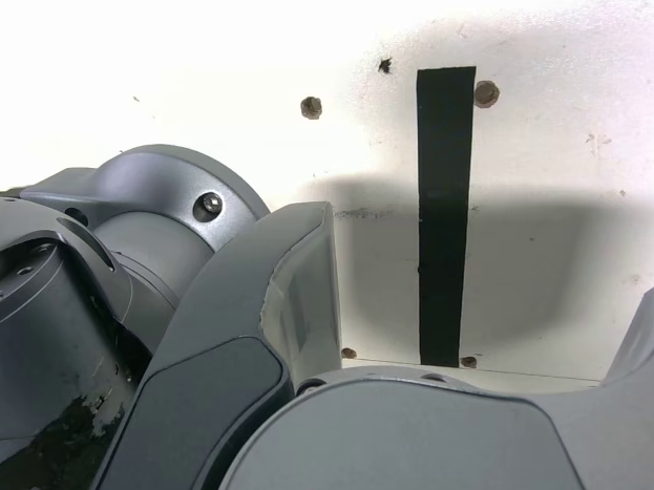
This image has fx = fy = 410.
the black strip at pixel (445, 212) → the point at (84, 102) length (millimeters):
166
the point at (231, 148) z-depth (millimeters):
177
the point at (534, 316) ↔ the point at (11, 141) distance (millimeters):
268
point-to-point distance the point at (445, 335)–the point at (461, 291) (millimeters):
29
